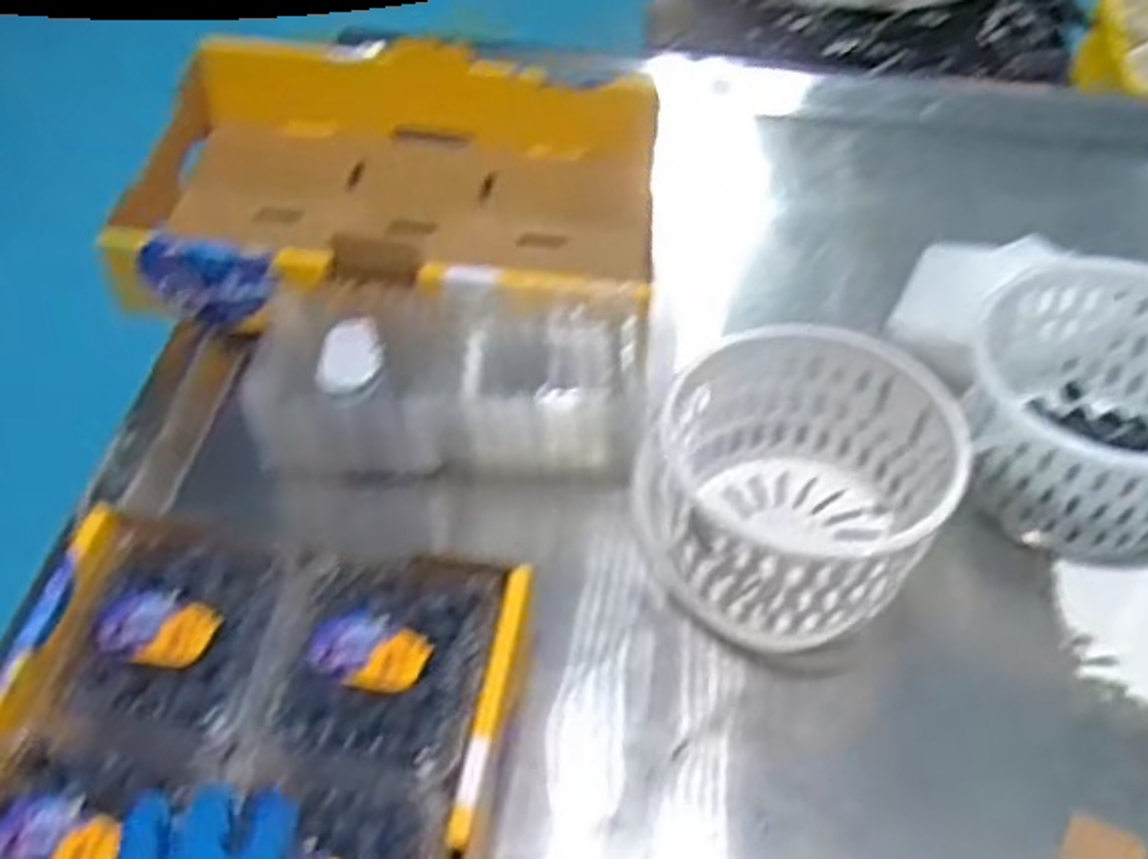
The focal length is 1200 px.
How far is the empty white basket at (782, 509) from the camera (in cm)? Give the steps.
Edges: (631, 483), (968, 483)
Actual size ≈ 20.7 cm
Size in the image = 968 - 631 = 337 px
Depth = focal length · actual size / size in the image = 1200 · 20.7 / 337 = 73.7 cm
